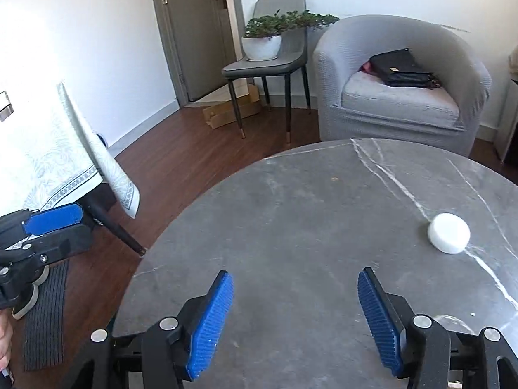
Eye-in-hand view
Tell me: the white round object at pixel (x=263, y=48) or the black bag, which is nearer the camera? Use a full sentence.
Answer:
Between the white round object at pixel (x=263, y=48) and the black bag, the one closer to the camera is the black bag.
